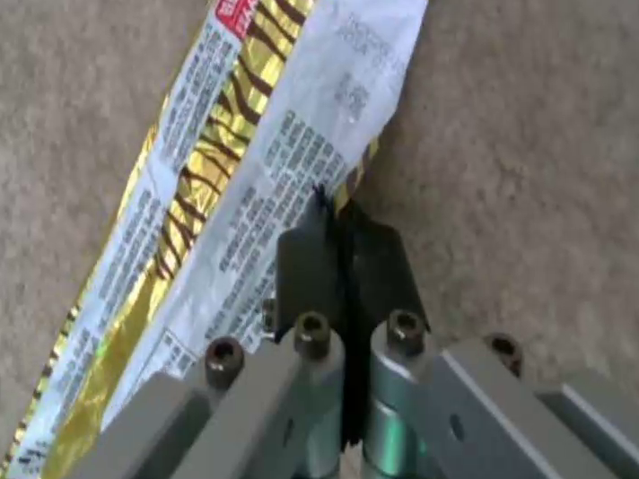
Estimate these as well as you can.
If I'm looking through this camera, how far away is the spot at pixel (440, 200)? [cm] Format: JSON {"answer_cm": 12.0}
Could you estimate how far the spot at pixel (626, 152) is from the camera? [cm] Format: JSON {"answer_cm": 10.5}
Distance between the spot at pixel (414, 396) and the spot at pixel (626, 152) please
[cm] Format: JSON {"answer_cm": 6.8}
